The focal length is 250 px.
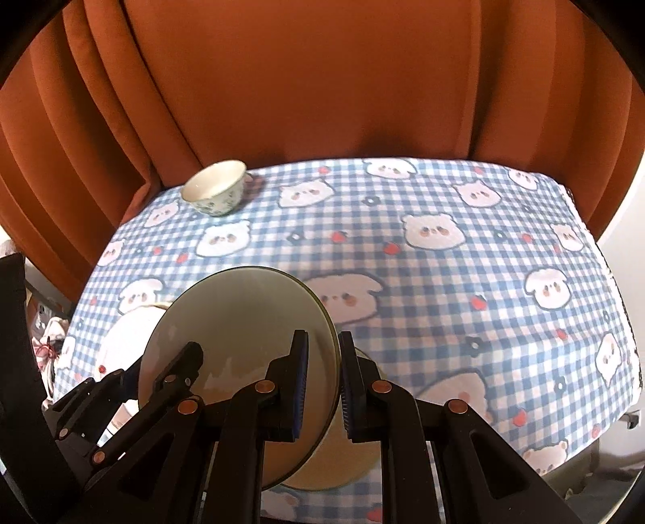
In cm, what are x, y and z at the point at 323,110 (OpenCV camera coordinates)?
(0.5, -31.5, 39.6)

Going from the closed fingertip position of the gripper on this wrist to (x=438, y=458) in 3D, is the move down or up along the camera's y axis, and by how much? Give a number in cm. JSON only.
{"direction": "down", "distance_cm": 2.1}

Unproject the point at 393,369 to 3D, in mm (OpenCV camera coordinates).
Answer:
(78, 100, 245)

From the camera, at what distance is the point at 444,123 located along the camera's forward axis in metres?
0.38

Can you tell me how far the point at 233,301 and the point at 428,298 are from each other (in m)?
0.24

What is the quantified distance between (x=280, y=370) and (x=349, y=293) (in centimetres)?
22.3

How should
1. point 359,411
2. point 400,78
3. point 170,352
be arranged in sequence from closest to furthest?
point 359,411, point 170,352, point 400,78

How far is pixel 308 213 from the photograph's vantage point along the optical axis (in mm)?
402

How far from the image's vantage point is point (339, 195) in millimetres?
421

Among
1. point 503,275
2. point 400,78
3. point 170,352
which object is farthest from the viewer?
point 400,78

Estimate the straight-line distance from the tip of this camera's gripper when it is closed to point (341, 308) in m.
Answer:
0.17

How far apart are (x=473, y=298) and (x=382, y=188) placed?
25.1cm

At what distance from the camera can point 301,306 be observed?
0.394 ft

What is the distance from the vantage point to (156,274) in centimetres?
36.6

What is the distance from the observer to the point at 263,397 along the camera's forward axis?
71mm

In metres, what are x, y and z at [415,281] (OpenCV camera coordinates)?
(0.123, 0.006, 0.305)

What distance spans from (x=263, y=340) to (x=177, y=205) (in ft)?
1.62

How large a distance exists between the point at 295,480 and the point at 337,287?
0.23 m

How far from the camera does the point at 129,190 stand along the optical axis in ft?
1.72

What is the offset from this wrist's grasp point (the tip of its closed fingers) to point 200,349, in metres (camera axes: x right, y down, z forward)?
(-0.077, 0.010, 0.011)

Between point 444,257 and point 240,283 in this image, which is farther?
point 444,257

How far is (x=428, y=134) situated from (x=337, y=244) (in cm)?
31.9

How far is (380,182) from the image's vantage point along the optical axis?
0.43 meters

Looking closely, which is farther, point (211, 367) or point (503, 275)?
point (503, 275)

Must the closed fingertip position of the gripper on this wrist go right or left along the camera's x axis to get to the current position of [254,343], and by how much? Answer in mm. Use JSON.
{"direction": "left", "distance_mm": 40}

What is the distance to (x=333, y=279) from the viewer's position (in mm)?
321
